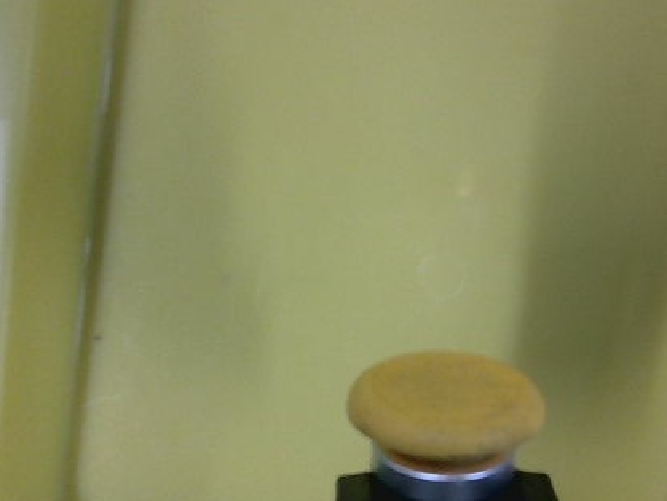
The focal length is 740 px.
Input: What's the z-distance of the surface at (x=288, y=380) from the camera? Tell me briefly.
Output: Along the camera's viewing axis, the surface at (x=288, y=380) is 23.5 cm out.
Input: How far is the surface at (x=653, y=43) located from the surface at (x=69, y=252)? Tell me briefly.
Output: Straight-line distance, the surface at (x=653, y=43) to the surface at (x=69, y=252): 18.1 cm.
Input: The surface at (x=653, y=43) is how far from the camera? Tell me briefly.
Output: The distance between the lens and the surface at (x=653, y=43) is 20.8 cm.
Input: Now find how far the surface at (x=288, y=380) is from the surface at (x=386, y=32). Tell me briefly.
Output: The distance separating the surface at (x=386, y=32) and the surface at (x=288, y=380) is roughly 11.0 cm.
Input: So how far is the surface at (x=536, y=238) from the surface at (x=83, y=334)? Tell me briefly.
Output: Between the surface at (x=536, y=238) and the surface at (x=83, y=334), the distance is 14.1 cm.
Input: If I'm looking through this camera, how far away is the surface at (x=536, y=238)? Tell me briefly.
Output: The distance from the camera to the surface at (x=536, y=238) is 22.1 cm.
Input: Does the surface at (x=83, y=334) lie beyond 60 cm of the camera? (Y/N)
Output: N
